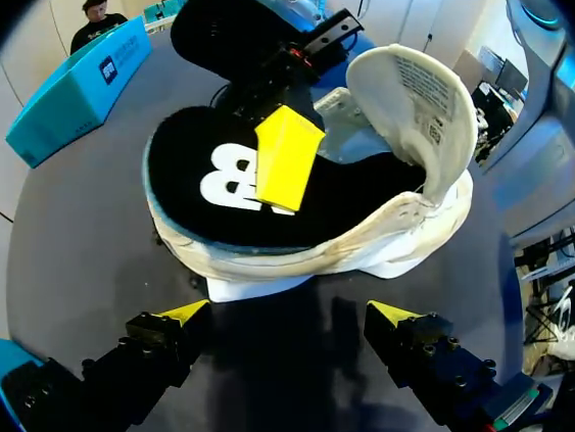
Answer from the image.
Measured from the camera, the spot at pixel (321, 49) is 9.7 centimetres away.
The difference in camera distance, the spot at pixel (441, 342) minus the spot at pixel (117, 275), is -11.1 centimetres.
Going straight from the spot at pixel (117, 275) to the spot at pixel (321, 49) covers 25.9 centimetres.
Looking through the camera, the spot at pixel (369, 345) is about 15.5 centimetres away.
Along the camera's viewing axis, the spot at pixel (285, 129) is 8.2 centimetres out.
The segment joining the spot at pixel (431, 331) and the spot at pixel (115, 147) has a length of 38.9 centimetres.
